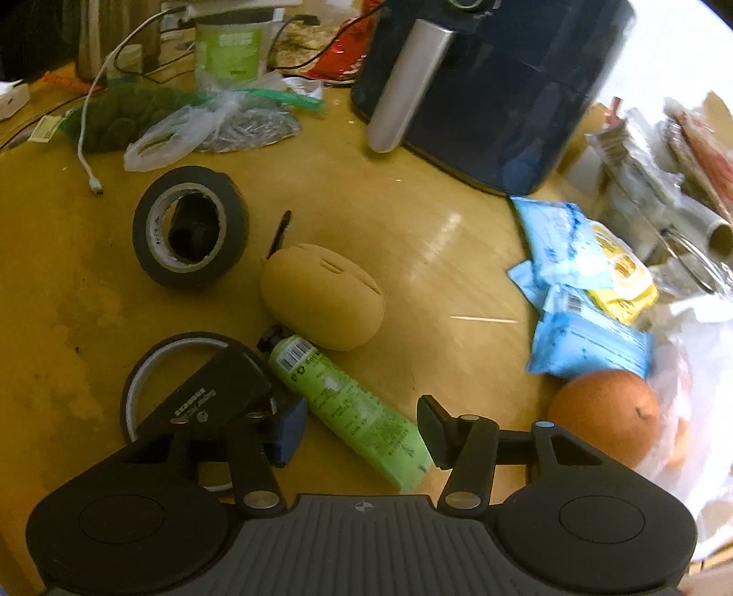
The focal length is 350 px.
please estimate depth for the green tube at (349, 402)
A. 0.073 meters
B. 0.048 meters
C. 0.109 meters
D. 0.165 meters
D
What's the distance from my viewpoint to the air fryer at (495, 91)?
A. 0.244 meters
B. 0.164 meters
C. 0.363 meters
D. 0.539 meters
A
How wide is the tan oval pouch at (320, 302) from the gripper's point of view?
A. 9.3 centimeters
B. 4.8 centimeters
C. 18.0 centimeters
B
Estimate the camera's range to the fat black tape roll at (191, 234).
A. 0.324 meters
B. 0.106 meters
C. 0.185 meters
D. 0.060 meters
C
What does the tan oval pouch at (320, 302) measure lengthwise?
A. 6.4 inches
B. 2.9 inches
B
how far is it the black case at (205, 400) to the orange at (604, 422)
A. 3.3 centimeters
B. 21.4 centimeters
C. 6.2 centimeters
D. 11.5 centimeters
B
